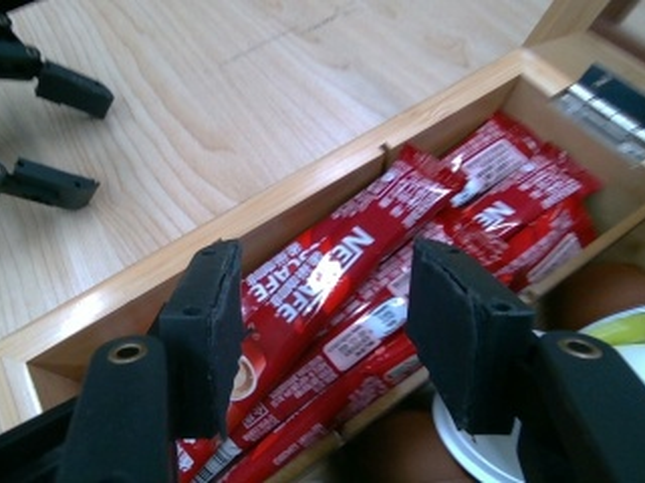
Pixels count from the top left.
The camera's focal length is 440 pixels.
1. I'd like to know the distance between the steel hinge seen at (x=623, y=99) and pixel (x=29, y=210). Give it in cm. Roughly is fine.
Straight line: 29 cm.
2. I'd like the distance from the camera to the steel hinge seen at (x=623, y=99). Give it in cm. Roughly is fine.
17 cm.
3. Measure pixel (x=448, y=345) to pixel (x=416, y=111), straight line. Give it in cm. Roughly is fine.
They're about 11 cm apart.
4. Work out how far pixel (x=448, y=345) is from the camera's viewpoint. Give it in cm. Roughly is fine.
It's about 8 cm away.
5. What's the length of the vector from pixel (x=43, y=198) to pixel (x=480, y=449), in cm? Roughly is fine.
roughly 22 cm
6. Checking: how far is pixel (x=305, y=206) from my camera right now, in cm? Roughly is fine.
Around 15 cm.
